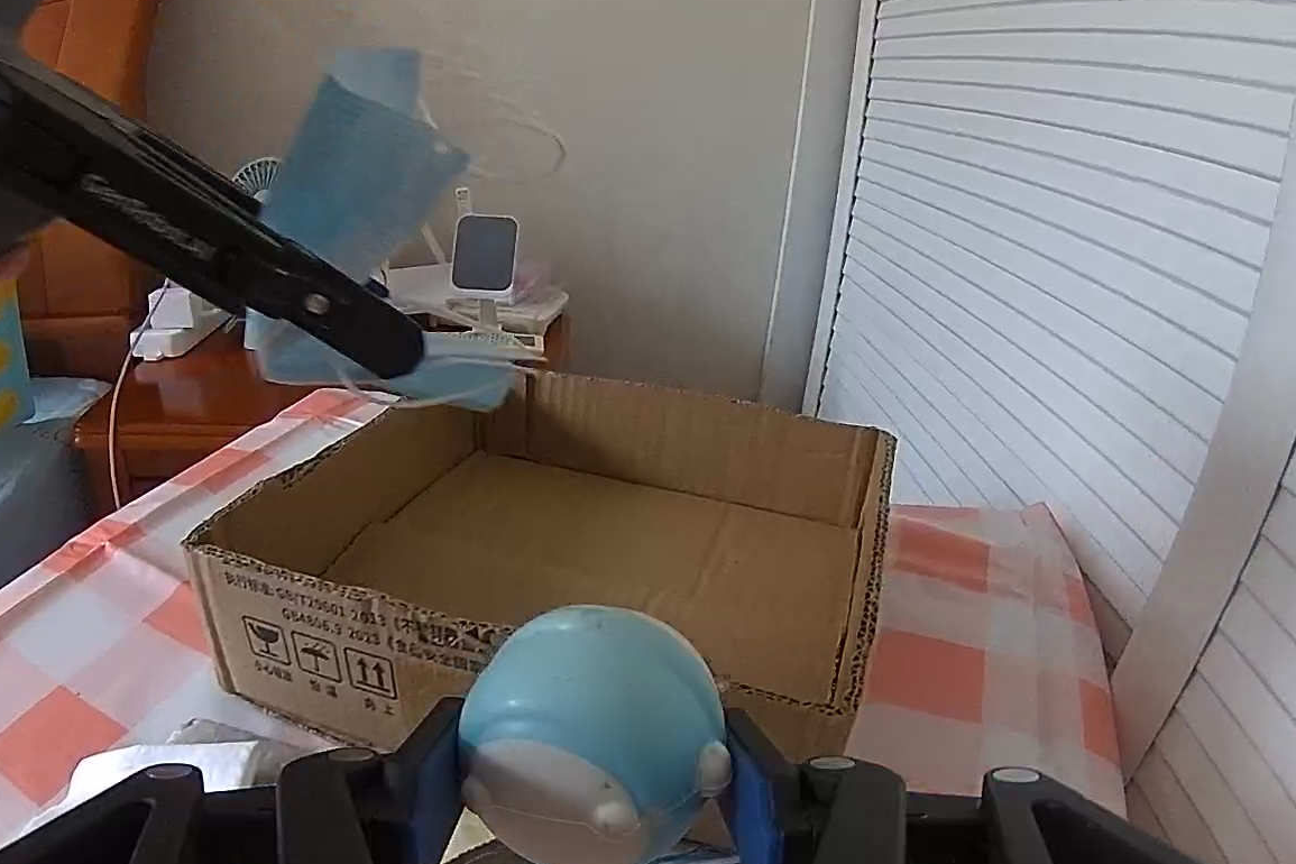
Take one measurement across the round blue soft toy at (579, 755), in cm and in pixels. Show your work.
Real size: about 4.2 cm
Edge pixels: (504, 843), (681, 637)
Size in pixels = sqrt((681 - 504)^2 + (843 - 637)^2) = 272 px
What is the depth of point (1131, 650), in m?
0.370
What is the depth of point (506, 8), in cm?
87.7
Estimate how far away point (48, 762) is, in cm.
29.0
